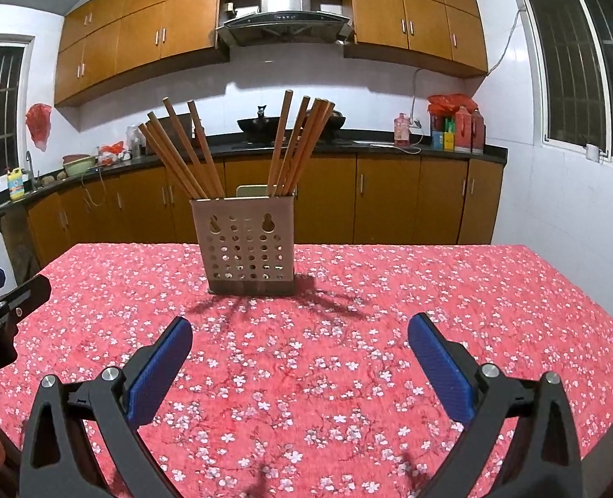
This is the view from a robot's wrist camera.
camera distance the surface at (475, 234) minus the surface at (291, 163) - 1.35 m.
the surface at (104, 217) depth from viewpoint - 1.40 m.
the surface at (401, 450) distance to camera - 0.15 m.
more distant of the surface at (314, 84) / the surface at (449, 421) - The surface at (314, 84).
the surface at (474, 139) camera depth - 1.52 m.
range the surface at (475, 234) to the surface at (104, 217) - 2.65 m.
